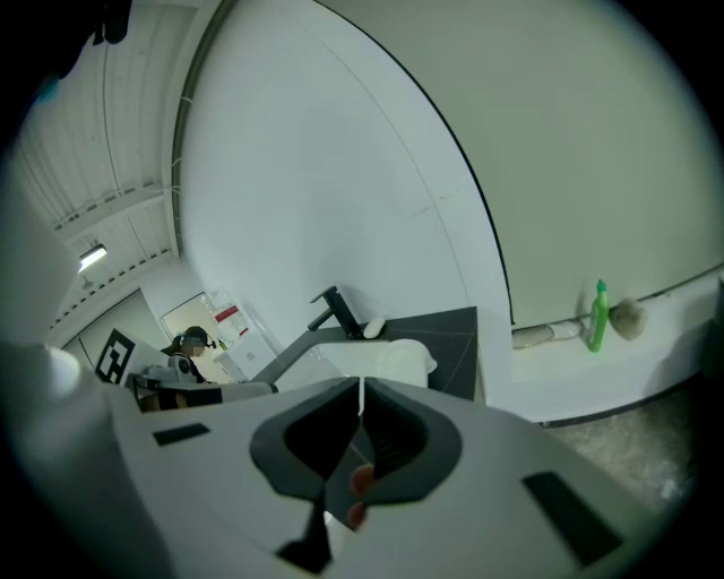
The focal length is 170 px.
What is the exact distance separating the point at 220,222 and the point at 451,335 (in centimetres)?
135.0

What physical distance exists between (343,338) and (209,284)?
216.3 centimetres

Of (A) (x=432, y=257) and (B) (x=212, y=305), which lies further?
(B) (x=212, y=305)

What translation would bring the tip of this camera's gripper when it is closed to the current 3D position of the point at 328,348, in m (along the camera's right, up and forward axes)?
(-0.121, -0.171, 0.505)

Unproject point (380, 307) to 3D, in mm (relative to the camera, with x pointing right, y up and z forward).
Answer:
(55, -57, 531)

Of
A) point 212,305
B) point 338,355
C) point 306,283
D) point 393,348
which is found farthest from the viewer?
point 212,305

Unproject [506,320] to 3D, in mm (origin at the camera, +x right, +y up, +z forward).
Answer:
(354, -79, 347)

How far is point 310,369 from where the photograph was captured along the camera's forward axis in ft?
1.96

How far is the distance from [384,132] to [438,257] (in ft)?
1.03

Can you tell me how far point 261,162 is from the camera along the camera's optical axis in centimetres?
50.2

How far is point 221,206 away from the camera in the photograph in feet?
2.60

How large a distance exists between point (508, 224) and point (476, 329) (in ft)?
1.10

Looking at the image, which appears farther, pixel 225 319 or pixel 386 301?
pixel 225 319

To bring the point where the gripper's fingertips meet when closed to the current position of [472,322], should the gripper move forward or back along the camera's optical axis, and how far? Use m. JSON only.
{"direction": "forward", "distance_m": 0.226}

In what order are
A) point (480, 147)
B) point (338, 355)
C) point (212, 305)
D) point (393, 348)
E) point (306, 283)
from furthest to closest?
point (212, 305), point (306, 283), point (338, 355), point (480, 147), point (393, 348)

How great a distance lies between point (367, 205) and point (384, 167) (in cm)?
9.9

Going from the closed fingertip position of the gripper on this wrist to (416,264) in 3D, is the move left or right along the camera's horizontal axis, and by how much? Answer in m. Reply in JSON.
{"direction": "right", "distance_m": 0.141}

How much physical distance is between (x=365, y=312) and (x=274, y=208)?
52.1 cm

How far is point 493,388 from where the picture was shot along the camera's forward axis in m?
0.44

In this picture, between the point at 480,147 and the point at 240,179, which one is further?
the point at 240,179

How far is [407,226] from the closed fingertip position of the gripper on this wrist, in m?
0.36

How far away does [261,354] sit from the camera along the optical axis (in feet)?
3.78

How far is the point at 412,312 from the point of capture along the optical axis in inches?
18.88

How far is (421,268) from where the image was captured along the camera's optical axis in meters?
0.41

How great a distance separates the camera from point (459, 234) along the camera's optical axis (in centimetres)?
33.0

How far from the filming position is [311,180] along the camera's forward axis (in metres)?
0.45

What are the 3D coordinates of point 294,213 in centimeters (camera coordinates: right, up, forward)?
(-23.4, 26.0, 53.4)
